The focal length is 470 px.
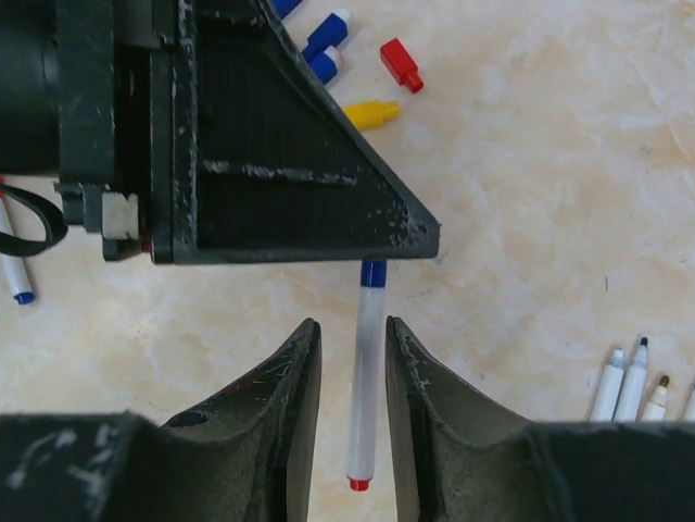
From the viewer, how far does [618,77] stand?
0.895ft

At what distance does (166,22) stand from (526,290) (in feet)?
0.703

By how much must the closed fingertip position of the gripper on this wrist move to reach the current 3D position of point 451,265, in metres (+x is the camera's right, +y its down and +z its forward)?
(0.056, -0.019, 0.114)

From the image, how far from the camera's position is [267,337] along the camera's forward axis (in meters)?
0.267

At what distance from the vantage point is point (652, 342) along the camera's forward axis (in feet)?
0.790

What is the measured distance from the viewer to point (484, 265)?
0.853 ft

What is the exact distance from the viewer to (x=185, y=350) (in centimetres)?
27.2

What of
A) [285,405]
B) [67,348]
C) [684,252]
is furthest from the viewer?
[67,348]

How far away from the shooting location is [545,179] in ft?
0.872

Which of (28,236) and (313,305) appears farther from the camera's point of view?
(28,236)

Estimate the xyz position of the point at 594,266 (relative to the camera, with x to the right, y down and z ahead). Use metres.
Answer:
(0.137, 0.003, 0.253)

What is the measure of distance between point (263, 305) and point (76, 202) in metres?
0.175

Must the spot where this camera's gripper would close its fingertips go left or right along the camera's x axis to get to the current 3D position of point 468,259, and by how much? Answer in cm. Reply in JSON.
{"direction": "right", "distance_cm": 6.6}

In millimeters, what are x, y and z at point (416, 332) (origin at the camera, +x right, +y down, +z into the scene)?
(38, 39, 258)

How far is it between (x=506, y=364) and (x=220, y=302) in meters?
0.164

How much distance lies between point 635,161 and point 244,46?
236mm

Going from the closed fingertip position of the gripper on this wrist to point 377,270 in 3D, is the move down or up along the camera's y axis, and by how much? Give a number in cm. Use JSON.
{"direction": "up", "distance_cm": 1.8}

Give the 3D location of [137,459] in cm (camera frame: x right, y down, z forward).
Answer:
(-1.6, 1.5, 3.6)

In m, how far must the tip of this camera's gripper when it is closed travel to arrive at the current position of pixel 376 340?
0.013

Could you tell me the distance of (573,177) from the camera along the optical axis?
0.866ft

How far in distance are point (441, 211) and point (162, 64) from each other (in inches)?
7.48

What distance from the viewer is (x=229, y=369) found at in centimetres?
26.6

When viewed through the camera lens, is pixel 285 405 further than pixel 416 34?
No

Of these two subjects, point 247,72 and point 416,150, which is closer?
point 247,72

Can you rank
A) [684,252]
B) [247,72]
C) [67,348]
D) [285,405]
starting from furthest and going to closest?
[67,348] → [684,252] → [247,72] → [285,405]

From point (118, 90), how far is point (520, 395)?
0.743 ft

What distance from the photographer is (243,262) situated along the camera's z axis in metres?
0.122
